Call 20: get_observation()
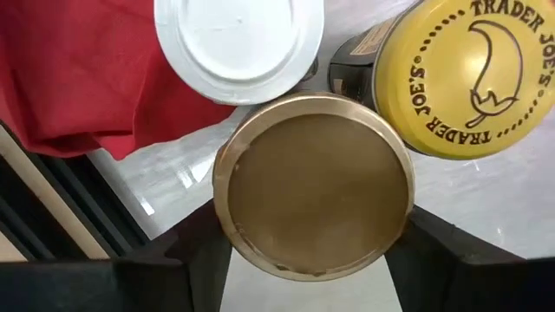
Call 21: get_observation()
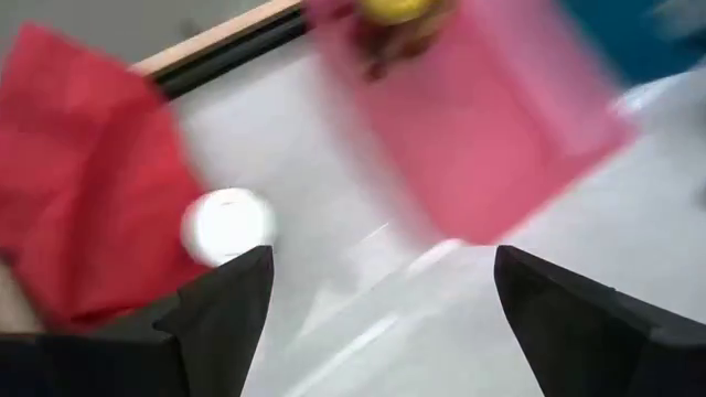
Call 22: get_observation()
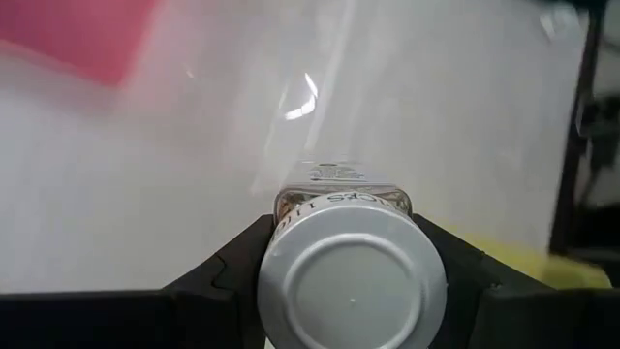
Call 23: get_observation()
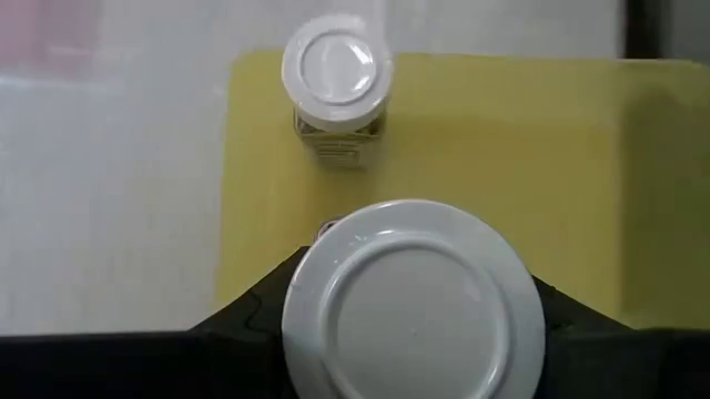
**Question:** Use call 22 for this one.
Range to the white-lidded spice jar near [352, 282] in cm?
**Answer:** 7.5 centimetres

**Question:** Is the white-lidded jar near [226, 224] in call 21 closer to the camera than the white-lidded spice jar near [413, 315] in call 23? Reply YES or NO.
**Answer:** NO

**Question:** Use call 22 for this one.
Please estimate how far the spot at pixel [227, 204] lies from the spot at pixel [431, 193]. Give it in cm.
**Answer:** 21.6 centimetres

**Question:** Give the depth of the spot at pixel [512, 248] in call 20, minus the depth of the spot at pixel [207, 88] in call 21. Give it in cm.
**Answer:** -10.5 centimetres

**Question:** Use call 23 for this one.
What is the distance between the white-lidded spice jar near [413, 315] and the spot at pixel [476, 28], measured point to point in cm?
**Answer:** 26.8 centimetres

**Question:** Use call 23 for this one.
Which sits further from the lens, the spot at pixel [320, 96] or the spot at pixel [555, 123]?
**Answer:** The spot at pixel [555, 123]

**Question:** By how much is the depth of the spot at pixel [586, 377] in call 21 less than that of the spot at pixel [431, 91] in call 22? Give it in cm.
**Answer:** 28.3 centimetres

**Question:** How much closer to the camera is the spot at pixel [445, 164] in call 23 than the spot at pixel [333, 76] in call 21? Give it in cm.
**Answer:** 8.2 centimetres

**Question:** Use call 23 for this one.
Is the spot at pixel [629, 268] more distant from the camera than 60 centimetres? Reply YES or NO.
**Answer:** NO

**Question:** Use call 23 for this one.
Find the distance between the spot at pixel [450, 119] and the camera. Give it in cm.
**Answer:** 26.3 centimetres

